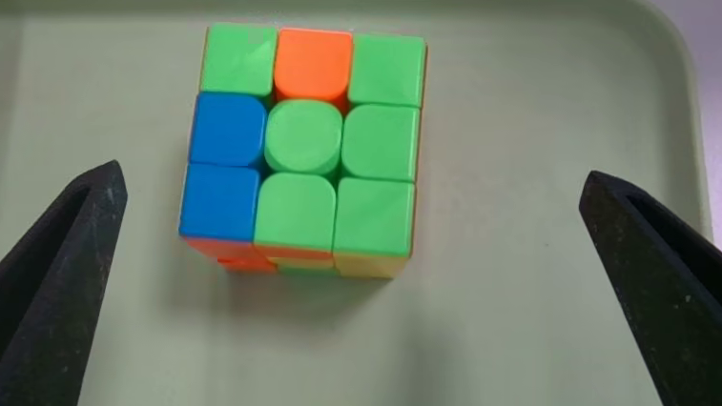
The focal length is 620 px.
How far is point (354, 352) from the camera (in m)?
0.19
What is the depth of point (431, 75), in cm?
20.7
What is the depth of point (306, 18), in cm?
21.4
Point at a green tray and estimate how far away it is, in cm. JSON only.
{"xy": [425, 402], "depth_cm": 18.5}
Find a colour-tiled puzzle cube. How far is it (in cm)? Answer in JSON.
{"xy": [298, 195], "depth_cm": 14.4}
